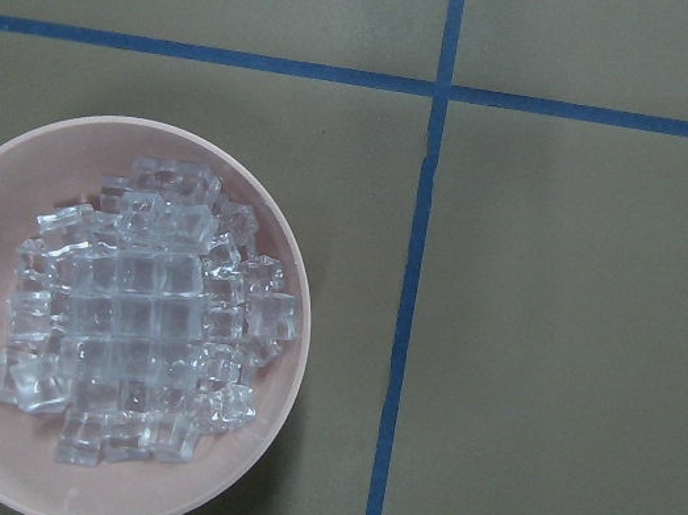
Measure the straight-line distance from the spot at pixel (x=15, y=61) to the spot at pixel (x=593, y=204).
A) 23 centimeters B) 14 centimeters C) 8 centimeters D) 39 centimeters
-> D)
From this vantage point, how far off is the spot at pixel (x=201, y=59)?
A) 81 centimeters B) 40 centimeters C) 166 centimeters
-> B)
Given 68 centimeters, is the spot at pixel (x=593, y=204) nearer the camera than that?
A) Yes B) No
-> A)
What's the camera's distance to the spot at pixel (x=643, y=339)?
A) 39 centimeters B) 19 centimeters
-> A)
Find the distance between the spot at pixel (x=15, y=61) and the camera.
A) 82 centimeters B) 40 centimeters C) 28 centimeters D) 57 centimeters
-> B)
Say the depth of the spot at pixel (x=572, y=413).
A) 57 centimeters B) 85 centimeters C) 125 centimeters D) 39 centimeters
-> D)
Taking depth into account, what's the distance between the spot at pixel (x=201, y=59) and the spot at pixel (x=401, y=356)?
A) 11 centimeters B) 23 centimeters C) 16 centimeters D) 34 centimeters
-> B)
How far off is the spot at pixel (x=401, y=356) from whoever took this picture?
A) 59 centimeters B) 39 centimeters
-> B)
